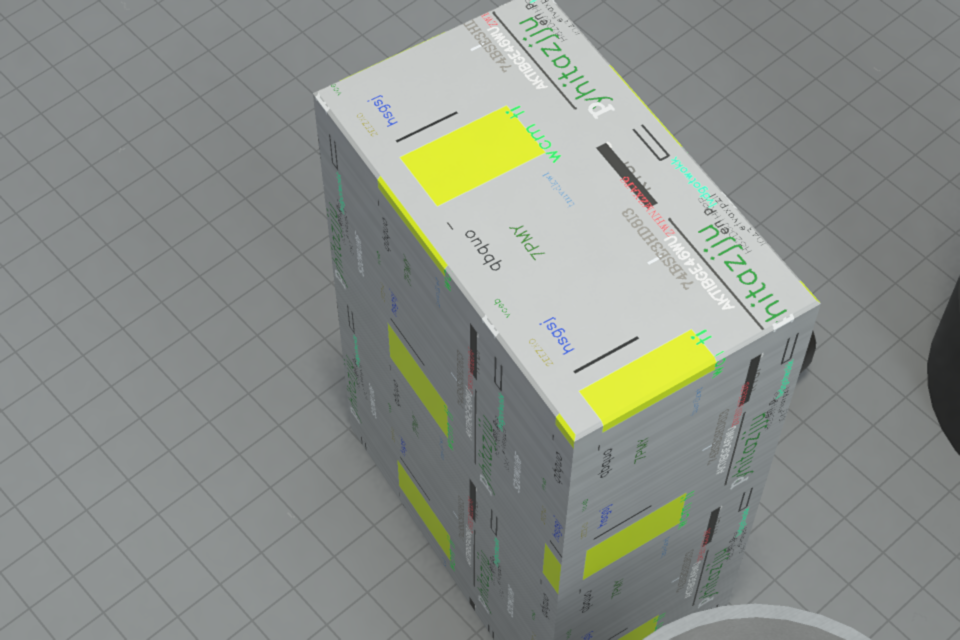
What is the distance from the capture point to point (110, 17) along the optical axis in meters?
0.593

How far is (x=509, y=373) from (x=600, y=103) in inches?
2.67

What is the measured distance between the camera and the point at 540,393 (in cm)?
33.9

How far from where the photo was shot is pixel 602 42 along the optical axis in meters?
0.588

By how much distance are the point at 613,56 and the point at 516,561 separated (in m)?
0.229

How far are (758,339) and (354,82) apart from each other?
0.106 metres

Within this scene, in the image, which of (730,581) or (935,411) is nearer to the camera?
(730,581)

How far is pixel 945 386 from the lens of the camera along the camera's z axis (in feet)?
1.634

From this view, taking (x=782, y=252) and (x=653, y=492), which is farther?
(x=782, y=252)

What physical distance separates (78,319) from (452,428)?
0.168 metres

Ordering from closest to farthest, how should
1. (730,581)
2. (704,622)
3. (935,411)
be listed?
(704,622) < (730,581) < (935,411)

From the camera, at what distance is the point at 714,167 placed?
0.559 metres

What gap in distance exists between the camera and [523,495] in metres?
0.381

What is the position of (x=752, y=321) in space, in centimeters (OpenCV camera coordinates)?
(5.5, 0.0, 34.8)

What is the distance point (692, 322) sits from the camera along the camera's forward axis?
1.140ft

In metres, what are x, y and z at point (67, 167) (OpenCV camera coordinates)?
(-0.132, -0.049, 0.558)

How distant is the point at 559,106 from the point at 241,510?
0.174 metres

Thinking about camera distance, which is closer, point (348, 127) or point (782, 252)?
point (348, 127)

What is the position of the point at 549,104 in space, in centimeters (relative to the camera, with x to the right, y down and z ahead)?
(1.5, -4.7, 37.8)

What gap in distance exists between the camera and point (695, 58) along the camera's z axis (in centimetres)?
58.5

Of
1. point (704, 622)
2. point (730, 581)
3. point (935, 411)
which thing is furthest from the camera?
point (935, 411)

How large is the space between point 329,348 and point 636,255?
183 mm

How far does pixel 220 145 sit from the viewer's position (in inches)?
22.17
